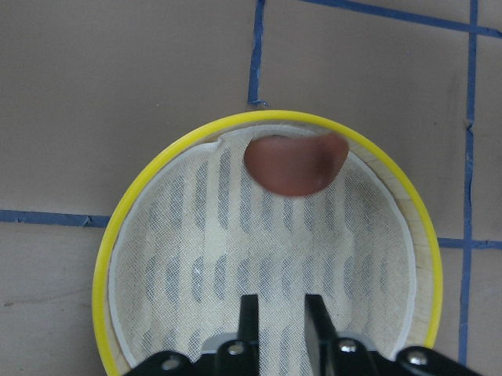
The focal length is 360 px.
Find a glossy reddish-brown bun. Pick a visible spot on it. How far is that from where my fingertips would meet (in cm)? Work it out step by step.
Where the fingertips would meet: pixel (281, 319), depth ≈ 16.0 cm
Glossy reddish-brown bun: pixel (288, 166), depth ≈ 27.1 cm
Forward = object depth − fingertip depth = 27.1 − 16.0 = 11.1 cm
Right of the fingertips ≈ 1.4 cm
Down from the fingertips ≈ -7.5 cm
Total distance = √(forward² + right² + down²) = √(11.1² + 1.4² + (-7.5)²) = 13.5 cm
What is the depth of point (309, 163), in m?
0.268
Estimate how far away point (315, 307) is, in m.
0.146
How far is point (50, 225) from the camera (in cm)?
31.0
